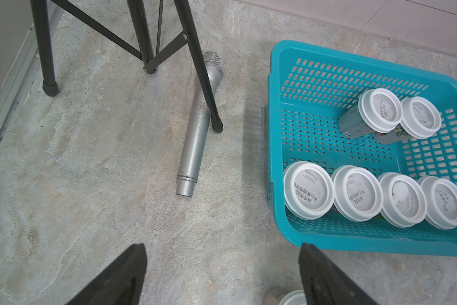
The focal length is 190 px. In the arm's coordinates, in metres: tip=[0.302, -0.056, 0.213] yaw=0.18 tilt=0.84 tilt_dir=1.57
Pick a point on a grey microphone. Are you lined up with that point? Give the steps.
Grey microphone: pixel (197, 128)
Spot straight below the gripper: (197, 227)
Error right in the image ≈ -0.009 m
Error up in the image ≈ 0.134 m
Image right, in the arm's axes = (cos(yaw), sin(yaw)) = (cos(0.18), sin(0.18)) = (0.984, 0.179)
Image up, in the arm's axes = (-sin(yaw), cos(yaw)) = (-0.179, 0.984)
Move = error right × image right + error up × image up = -0.009 × (0.984, 0.179) + 0.134 × (-0.179, 0.984) = (-0.033, 0.130) m
Goal = tip + move = (0.302, -0.056) + (-0.033, 0.130) = (0.269, 0.074) m
Length of the move = √((-0.033)² + 0.130²) = 0.134 m
Lined up (within 0.02 m)? 0.134 ≥ 0.02, so no
